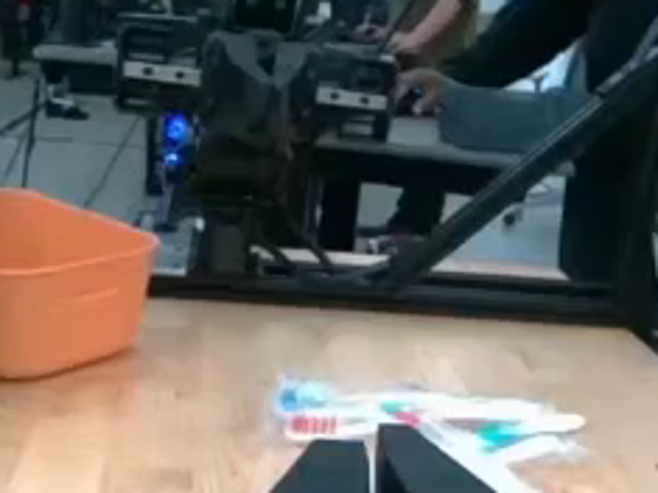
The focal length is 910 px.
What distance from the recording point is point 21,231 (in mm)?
714

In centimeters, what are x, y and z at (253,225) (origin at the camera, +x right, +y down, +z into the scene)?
(-6.5, -1.7, 77.2)

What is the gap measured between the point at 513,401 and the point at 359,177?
2.285ft

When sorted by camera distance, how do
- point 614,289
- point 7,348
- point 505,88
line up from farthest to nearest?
1. point 505,88
2. point 614,289
3. point 7,348

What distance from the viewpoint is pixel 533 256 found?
948 mm

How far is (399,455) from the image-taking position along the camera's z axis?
0.310 ft

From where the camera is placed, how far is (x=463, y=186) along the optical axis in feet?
4.106

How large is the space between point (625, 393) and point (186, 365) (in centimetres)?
32.1

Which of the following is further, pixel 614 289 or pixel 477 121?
pixel 477 121

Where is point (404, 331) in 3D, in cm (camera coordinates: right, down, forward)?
(6.0, 7.1, 74.3)

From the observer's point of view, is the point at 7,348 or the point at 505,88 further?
the point at 505,88

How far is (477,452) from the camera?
1.807ft

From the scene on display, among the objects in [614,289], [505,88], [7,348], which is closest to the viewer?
[7,348]

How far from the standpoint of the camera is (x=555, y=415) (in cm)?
61.6

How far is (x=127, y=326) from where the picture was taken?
1.979ft

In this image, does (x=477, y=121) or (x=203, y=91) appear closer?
(x=203, y=91)

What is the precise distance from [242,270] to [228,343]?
4.33 inches

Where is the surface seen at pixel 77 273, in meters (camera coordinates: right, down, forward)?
(-0.158, 0.017, 0.558)

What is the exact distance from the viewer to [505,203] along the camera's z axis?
0.795 metres

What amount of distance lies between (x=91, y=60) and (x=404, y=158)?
488mm

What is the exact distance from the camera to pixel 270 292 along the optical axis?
2.529ft

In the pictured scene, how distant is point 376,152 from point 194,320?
609 millimetres

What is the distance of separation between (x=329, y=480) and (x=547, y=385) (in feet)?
2.004
